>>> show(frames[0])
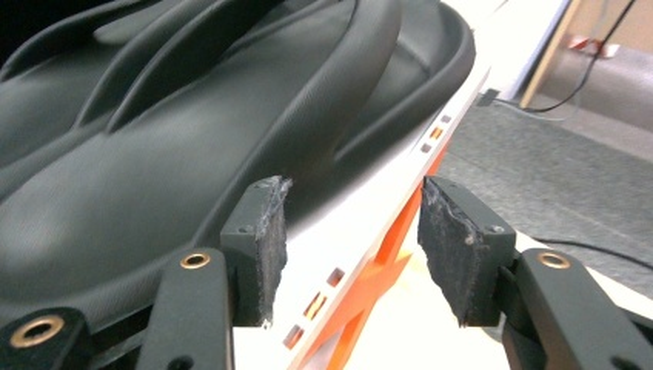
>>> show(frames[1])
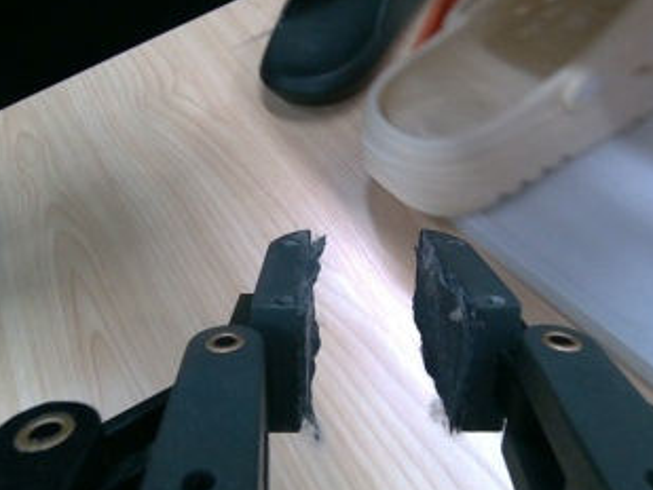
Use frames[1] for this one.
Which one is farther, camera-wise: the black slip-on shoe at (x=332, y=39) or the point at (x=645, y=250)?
The black slip-on shoe at (x=332, y=39)
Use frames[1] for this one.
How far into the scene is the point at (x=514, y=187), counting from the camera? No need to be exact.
Approximately 25 centimetres
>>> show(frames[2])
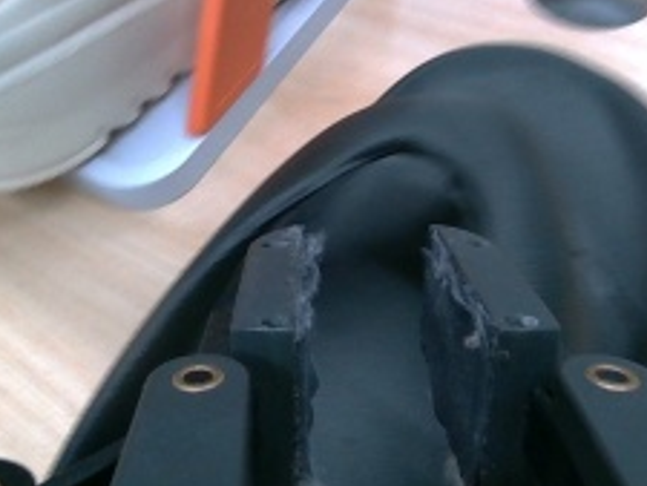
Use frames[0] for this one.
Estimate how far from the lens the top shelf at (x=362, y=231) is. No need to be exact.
Approximately 15 centimetres
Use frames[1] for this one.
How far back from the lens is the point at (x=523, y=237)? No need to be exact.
Approximately 24 centimetres
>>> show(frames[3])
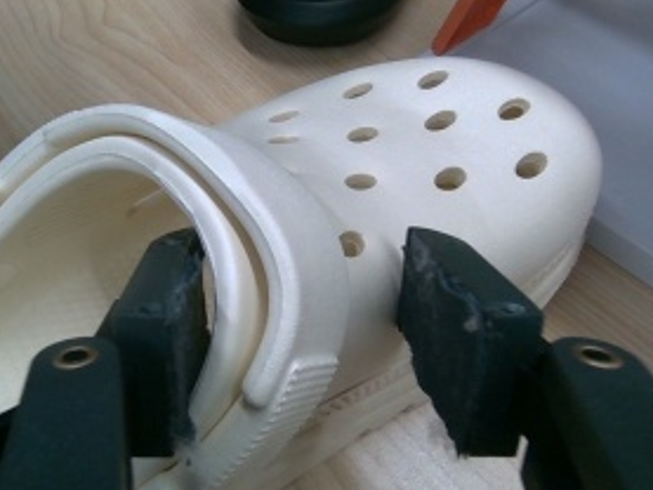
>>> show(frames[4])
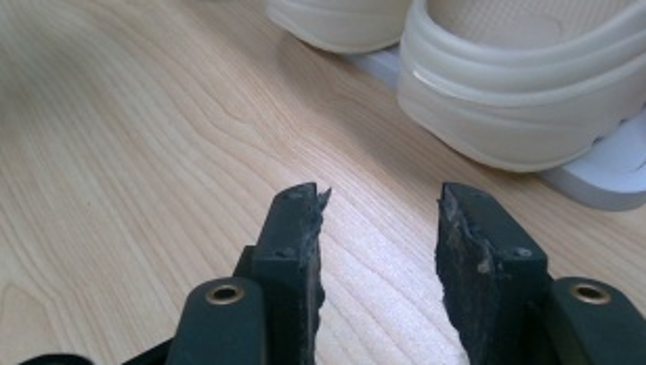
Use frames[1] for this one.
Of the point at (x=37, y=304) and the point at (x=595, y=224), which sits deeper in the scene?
The point at (x=37, y=304)
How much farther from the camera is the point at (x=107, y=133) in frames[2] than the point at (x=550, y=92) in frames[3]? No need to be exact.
6 centimetres
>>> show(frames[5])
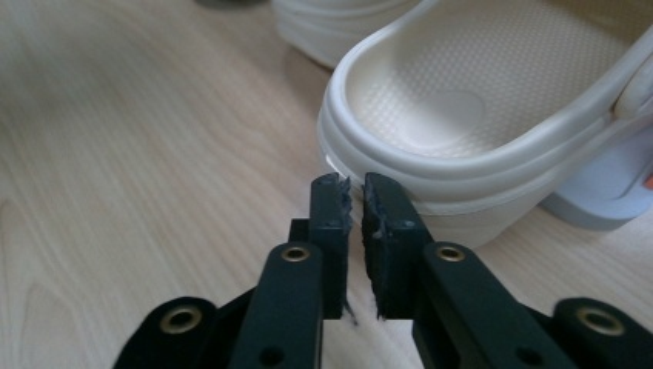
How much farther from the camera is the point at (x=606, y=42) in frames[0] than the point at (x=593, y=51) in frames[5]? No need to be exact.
141 centimetres
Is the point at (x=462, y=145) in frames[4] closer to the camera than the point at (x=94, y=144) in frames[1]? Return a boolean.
True
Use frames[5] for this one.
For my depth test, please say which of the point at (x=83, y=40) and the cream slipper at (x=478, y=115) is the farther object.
The point at (x=83, y=40)
